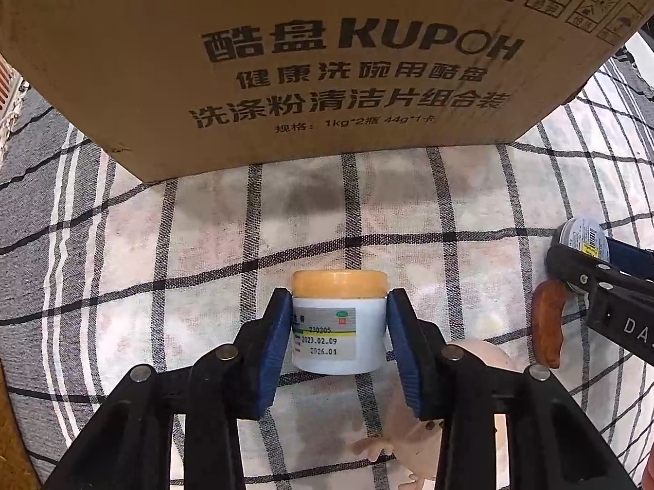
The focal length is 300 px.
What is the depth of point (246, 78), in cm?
8.5
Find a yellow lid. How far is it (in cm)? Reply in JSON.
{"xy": [313, 283], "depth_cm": 10.9}
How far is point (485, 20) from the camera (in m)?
0.068
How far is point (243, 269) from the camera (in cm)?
14.1
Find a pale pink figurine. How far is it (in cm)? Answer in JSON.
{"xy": [411, 439], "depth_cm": 9.6}
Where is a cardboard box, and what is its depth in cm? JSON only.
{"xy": [197, 30], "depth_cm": 6.1}
